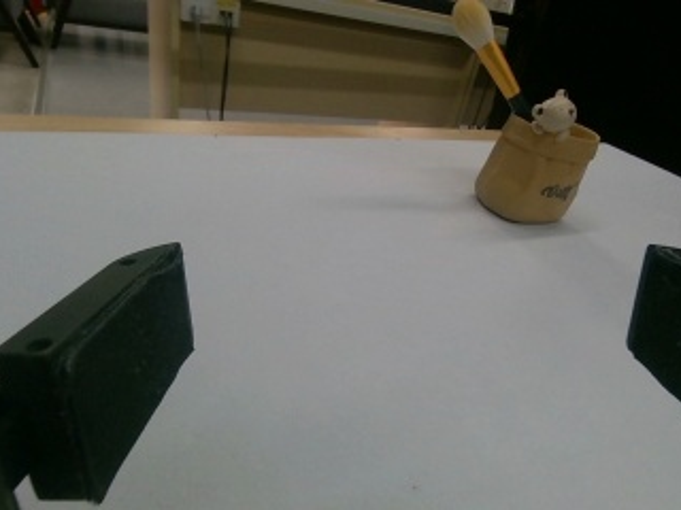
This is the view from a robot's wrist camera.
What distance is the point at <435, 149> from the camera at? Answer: It's roughly 51.0 cm from the lens.
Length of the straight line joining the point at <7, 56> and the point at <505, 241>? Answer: About 342.7 cm.
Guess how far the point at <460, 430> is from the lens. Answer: 19.0 cm or so.
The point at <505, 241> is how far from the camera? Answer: The camera is 34.8 cm from the point at <505, 241>.
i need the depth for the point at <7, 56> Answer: It's roughly 280.4 cm from the lens.
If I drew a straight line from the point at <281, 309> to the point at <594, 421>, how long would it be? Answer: 15.8 cm
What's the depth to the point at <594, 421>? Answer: The camera is 20.7 cm from the point at <594, 421>.
